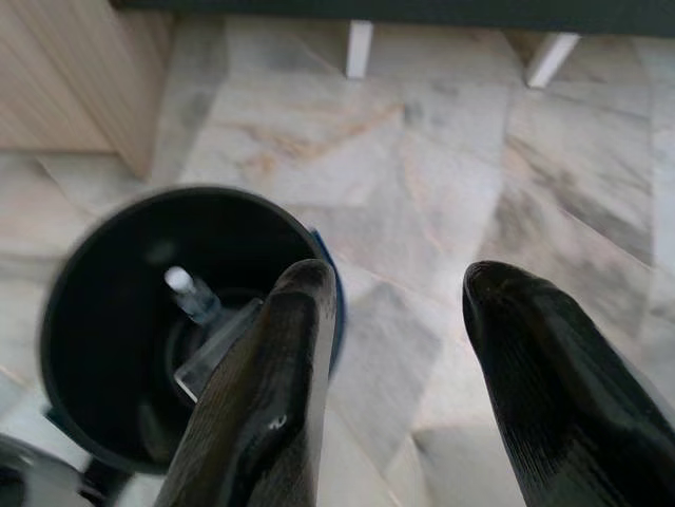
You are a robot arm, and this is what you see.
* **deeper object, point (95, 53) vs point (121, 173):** point (121, 173)
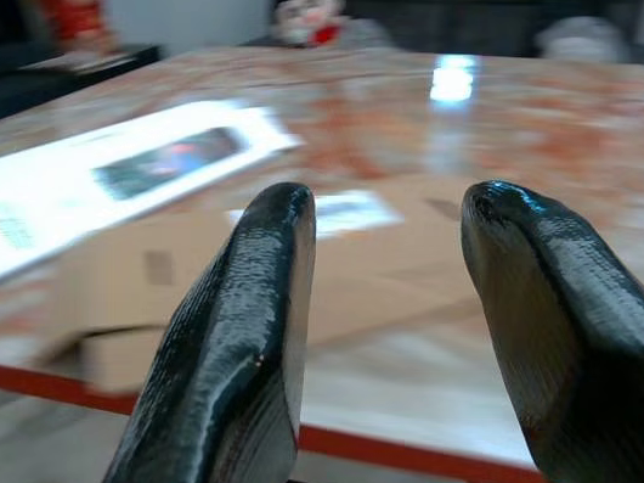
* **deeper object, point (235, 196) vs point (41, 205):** point (235, 196)
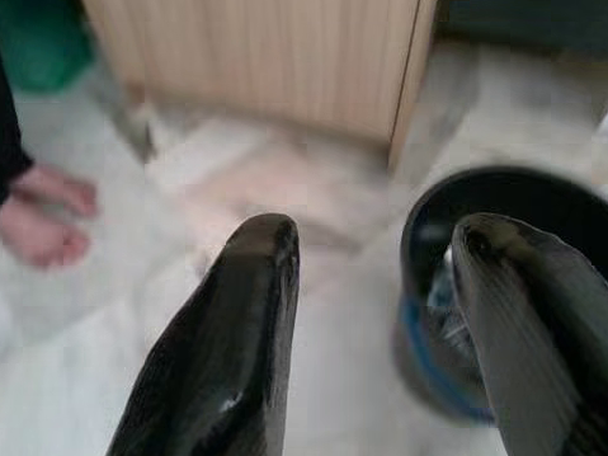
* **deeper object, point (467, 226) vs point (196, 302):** point (467, 226)
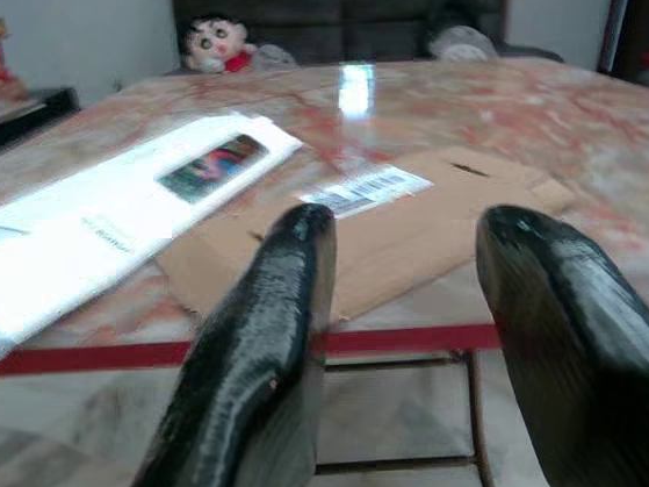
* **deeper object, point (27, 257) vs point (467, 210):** point (467, 210)
